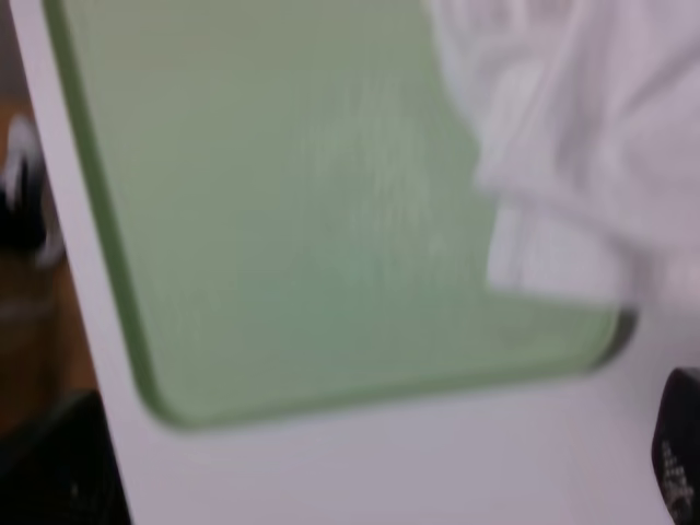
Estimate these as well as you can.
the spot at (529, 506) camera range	285 millimetres
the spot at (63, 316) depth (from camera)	407 millimetres
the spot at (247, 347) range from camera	342 millimetres
